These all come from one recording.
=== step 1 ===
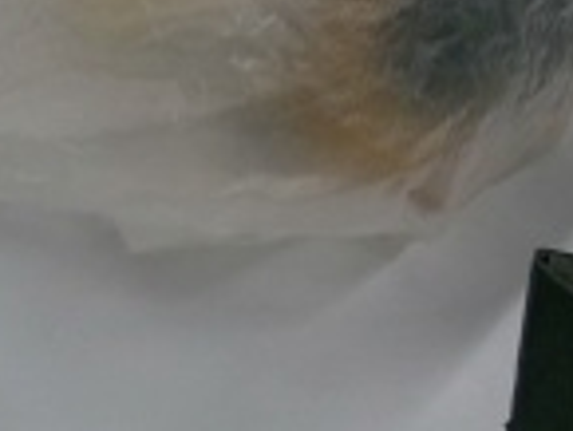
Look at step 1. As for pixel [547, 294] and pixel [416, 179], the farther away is pixel [416, 179].
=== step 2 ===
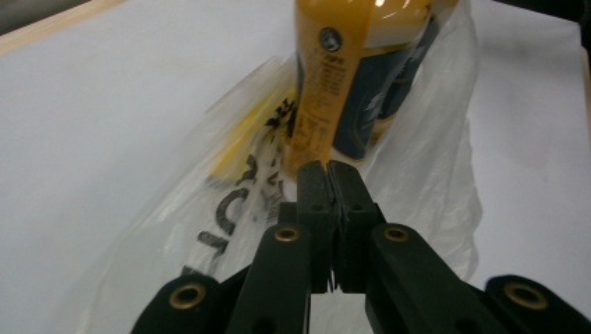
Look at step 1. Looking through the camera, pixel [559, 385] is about 9.7 cm away.
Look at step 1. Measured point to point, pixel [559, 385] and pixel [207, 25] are 12.6 cm apart.
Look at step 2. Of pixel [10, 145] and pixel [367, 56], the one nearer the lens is pixel [367, 56].
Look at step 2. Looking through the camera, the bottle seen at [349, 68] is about 13.1 cm away.
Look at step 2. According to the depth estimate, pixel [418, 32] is 12.7 cm from the camera.
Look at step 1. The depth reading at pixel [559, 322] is 9.7 cm.
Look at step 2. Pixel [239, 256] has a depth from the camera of 18.3 cm.
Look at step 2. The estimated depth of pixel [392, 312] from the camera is 6.4 cm.
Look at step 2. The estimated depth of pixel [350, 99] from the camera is 14.7 cm.
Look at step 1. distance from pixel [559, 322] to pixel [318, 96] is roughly 12.2 cm
